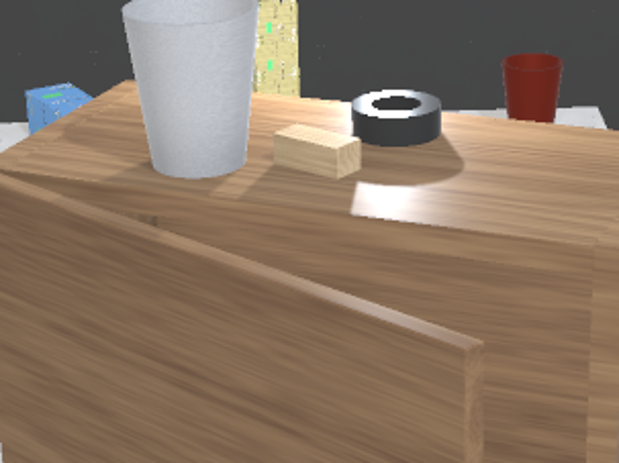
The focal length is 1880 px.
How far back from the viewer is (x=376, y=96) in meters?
1.19

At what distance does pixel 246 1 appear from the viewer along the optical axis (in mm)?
1123

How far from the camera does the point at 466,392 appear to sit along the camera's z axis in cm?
89.1

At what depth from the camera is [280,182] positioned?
1103 mm

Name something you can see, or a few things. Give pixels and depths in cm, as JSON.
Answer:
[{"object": "block", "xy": [317, 151], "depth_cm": 110.8}, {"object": "cup", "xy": [195, 78], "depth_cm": 108.3}]
